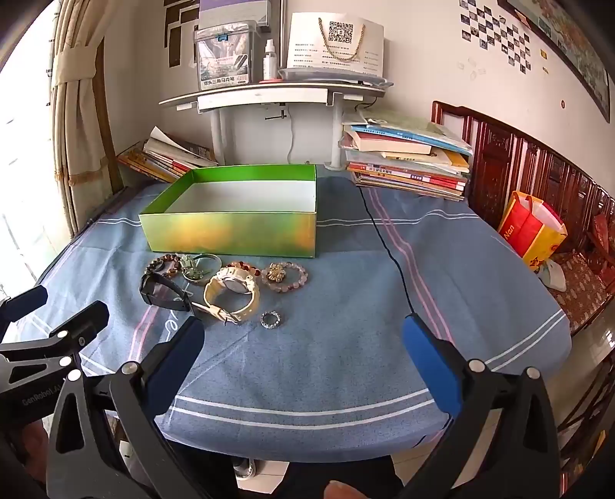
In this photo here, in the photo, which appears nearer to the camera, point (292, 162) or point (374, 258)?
point (374, 258)

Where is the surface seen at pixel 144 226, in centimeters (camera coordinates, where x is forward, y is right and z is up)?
(31.2, -25.2, 3.7)

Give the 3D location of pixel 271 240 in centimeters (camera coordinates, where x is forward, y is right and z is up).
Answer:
(32.0, -4.4, 1.3)

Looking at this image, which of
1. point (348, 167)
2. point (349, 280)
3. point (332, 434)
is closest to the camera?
point (332, 434)

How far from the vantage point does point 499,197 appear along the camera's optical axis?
718 millimetres

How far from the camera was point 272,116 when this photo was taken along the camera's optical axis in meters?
0.627

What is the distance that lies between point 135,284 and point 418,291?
402 mm

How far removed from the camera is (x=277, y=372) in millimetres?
204

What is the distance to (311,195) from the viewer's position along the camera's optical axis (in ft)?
1.544

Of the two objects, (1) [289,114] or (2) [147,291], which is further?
(1) [289,114]

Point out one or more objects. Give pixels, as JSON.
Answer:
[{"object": "small ring", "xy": [270, 319]}, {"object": "pale bead bracelet", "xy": [285, 276]}]

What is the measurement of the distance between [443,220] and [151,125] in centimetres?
89.8

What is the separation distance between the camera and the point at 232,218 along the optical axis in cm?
30.0

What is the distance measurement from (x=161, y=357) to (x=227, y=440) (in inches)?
5.78

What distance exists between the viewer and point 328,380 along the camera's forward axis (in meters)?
0.198

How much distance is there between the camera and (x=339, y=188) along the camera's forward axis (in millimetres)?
525

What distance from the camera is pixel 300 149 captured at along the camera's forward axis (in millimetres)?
696
